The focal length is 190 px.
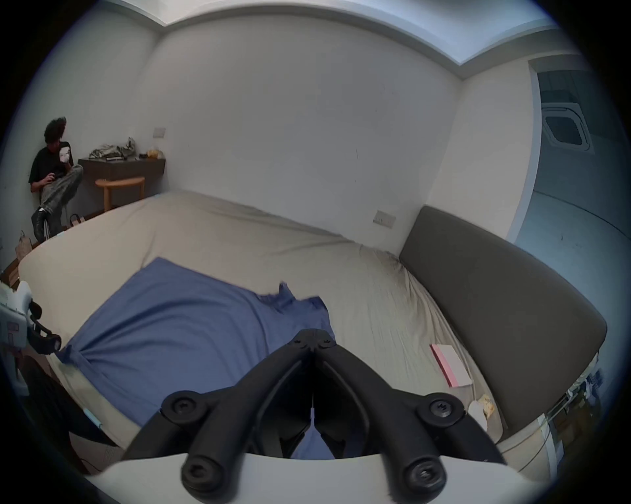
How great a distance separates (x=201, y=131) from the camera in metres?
1.13

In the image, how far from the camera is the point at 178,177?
1280 mm

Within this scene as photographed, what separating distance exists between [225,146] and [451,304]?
1.84m

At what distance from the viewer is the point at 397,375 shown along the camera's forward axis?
0.44 meters

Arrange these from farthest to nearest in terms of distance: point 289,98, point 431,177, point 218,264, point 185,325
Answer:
point 431,177
point 289,98
point 218,264
point 185,325

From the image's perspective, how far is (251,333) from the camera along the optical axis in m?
0.44

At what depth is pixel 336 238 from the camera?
1.39 meters

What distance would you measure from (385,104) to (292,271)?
1.37 meters

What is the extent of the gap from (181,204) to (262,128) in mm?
793

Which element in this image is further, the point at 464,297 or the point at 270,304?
the point at 464,297

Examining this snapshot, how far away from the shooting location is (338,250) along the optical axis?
1.18 m

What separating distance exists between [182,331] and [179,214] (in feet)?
2.73

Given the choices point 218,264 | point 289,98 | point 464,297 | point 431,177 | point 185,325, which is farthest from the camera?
point 431,177

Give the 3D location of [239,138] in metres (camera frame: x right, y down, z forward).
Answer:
(-0.582, -0.867, 1.174)

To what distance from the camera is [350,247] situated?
1.31 metres

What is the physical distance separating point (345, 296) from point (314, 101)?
132.2 cm

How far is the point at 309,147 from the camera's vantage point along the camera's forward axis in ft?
3.97

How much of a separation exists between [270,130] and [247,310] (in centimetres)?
125.6

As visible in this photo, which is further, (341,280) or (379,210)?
(379,210)

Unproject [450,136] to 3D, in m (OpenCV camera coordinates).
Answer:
(1.117, -0.970, 1.084)

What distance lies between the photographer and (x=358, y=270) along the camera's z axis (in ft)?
3.31

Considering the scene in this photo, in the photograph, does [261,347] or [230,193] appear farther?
[230,193]

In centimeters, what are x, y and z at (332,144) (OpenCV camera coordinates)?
(11.9, -77.6, 119.9)
